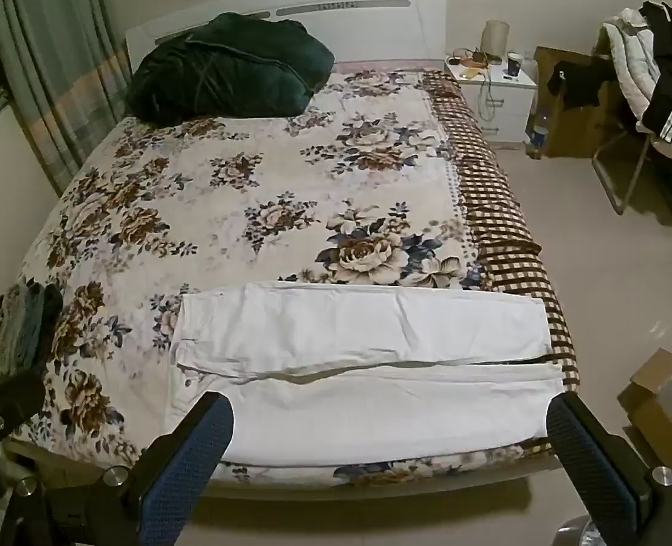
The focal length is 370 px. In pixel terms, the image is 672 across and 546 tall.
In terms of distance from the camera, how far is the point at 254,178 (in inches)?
56.94

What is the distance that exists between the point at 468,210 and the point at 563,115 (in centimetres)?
161.5

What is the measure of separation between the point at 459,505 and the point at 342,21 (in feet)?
8.861

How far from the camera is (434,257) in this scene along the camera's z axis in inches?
42.54

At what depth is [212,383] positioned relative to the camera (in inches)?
36.81

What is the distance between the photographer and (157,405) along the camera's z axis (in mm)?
912

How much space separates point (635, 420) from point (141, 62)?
368.8 cm

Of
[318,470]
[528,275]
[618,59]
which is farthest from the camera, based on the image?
[618,59]

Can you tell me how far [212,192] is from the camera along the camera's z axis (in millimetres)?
1424

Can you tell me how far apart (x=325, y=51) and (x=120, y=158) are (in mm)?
1305

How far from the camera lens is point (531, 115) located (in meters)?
2.207

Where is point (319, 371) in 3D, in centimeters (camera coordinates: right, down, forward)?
(-4.4, 25.0, 93.0)

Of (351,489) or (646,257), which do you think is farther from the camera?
(646,257)

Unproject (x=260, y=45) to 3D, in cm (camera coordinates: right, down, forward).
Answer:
(-46.0, -125.6, 177.9)

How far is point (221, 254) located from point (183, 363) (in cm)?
39.0

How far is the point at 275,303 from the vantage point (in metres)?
1.044

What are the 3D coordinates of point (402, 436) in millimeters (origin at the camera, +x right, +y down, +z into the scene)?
(148, 383, 811)

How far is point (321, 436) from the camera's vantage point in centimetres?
83.7

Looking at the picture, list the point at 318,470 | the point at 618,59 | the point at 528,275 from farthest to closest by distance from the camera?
the point at 618,59
the point at 528,275
the point at 318,470

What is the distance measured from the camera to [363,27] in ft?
6.846

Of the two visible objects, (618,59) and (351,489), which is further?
(618,59)

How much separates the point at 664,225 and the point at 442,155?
190.4 cm

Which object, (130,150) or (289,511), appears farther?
(130,150)
